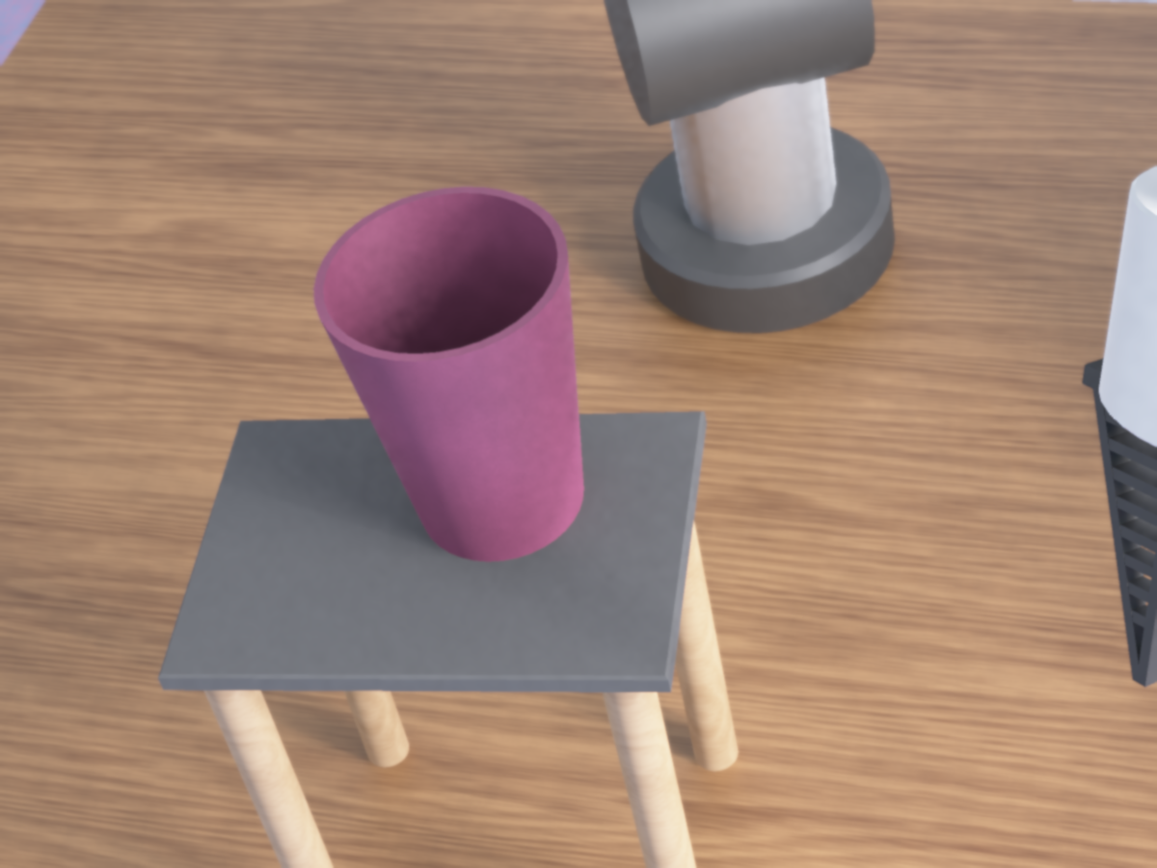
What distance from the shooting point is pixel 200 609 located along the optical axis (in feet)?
2.52

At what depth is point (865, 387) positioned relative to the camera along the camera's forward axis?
1036 mm

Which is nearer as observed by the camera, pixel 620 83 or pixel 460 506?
pixel 460 506

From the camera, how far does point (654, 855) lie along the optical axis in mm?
792

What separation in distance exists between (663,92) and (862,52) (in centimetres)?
8.6

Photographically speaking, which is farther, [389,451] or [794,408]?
[794,408]

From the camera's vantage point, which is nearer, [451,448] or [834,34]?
[451,448]

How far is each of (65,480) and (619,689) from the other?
43.3 centimetres

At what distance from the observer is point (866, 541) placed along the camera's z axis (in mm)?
975

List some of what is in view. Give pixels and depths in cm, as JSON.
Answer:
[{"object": "cup", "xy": [478, 401], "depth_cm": 69.9}]

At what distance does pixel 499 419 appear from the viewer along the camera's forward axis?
0.71 meters

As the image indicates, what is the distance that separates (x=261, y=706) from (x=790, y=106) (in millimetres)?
382

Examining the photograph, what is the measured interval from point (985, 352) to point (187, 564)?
1.172 feet

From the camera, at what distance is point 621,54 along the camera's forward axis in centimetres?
103.4

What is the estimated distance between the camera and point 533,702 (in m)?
0.94

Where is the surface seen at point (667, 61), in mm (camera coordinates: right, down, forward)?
(36, -151, 968)

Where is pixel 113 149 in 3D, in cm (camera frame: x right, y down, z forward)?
(-24.3, -14.8, 124.7)

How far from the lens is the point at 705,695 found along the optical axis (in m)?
0.87
